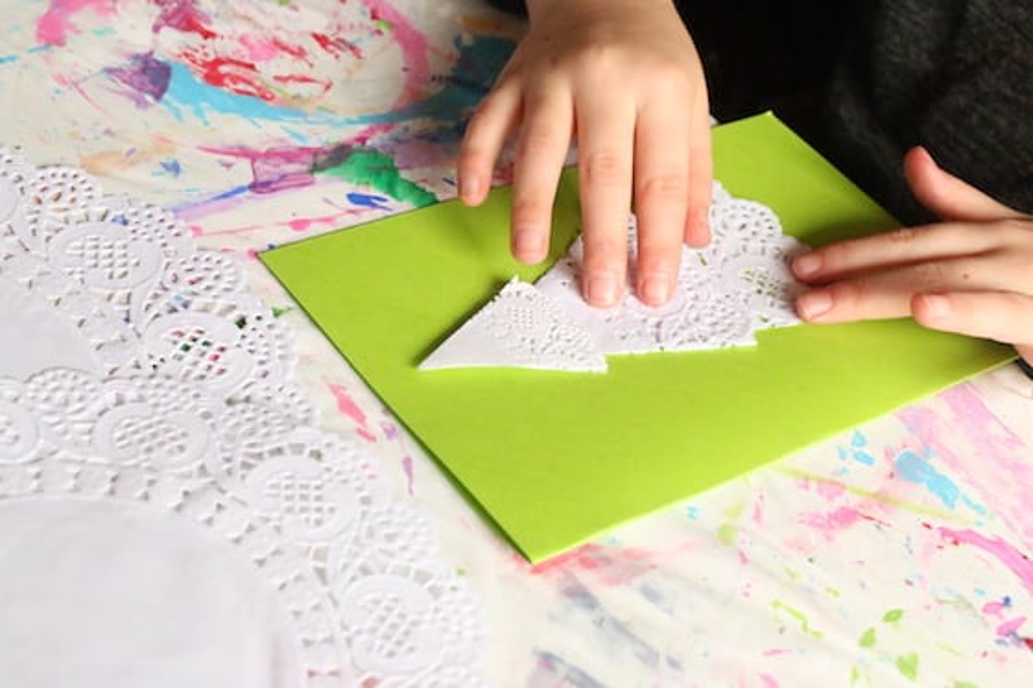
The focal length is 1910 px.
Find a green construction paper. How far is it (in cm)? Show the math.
Pixel: (639, 403)
Edge pixels: (323, 331), (1009, 358)
Size in the image = √((1009 − 323)² + (358 − 331)²) = 687 px
True size ≈ 18.6 cm
Depth = focal length × true size / size in the image = 1910 × 18.6 / 687 = 51.7 cm
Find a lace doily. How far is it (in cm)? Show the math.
Pixel: (635, 327)
Edge pixels: (421, 364), (805, 246)
Size in the image = √((805 − 421)² + (364 − 246)²) = 402 px
True size ≈ 11.3 cm
Depth = focal length × true size / size in the image = 1910 × 11.3 / 402 = 53.7 cm
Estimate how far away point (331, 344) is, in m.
0.51
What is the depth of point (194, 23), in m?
0.59
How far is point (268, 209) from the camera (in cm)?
54.3
